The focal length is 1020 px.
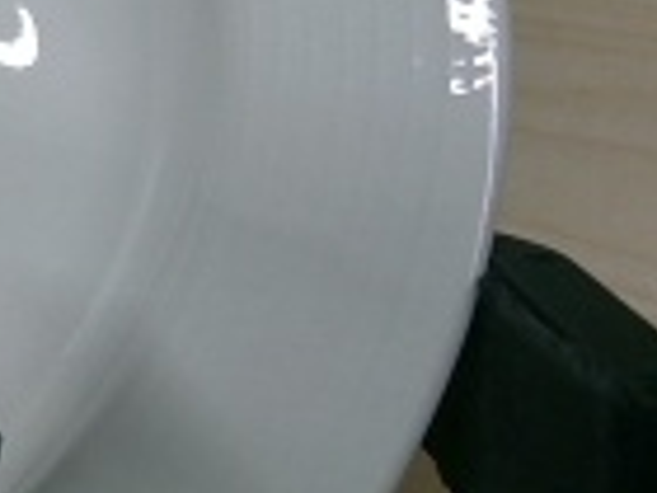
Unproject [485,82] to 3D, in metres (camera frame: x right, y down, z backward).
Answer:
(0.013, -0.015, -0.094)

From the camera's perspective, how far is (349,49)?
99 mm

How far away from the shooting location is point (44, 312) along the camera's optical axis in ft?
0.384

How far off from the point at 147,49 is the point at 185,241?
42 millimetres

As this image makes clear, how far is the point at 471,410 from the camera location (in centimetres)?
9.2

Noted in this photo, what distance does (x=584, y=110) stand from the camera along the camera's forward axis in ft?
0.633

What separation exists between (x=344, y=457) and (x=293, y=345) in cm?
1.0

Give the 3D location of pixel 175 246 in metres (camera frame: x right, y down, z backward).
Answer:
(-0.015, 0.000, -0.099)

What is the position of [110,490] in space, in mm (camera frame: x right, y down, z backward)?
(-19, 21, -88)

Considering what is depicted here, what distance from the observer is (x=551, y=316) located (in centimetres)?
8.4

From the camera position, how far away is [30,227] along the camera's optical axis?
128 mm

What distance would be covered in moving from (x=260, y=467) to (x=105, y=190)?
0.170 ft

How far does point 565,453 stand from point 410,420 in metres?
0.013

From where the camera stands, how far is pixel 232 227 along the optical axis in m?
0.096

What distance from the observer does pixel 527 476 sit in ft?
0.276

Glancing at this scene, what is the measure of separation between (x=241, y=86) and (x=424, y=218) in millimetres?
25

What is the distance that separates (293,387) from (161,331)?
1.4 centimetres

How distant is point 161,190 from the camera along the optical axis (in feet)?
0.377
